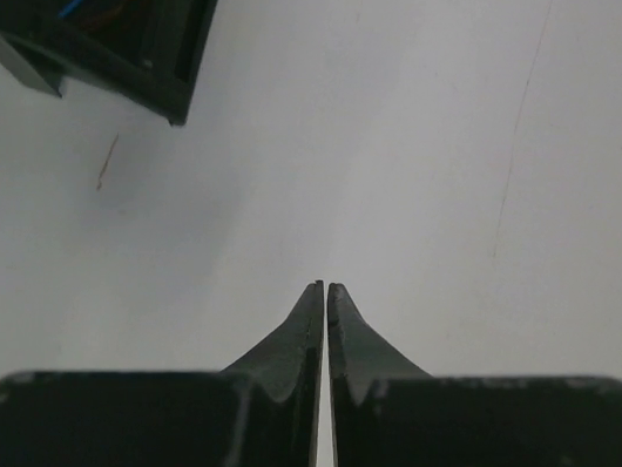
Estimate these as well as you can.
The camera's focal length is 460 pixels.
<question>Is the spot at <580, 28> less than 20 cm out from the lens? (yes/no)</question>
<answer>no</answer>
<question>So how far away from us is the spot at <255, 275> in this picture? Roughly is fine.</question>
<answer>22 cm</answer>
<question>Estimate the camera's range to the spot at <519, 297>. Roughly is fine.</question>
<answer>26 cm</answer>
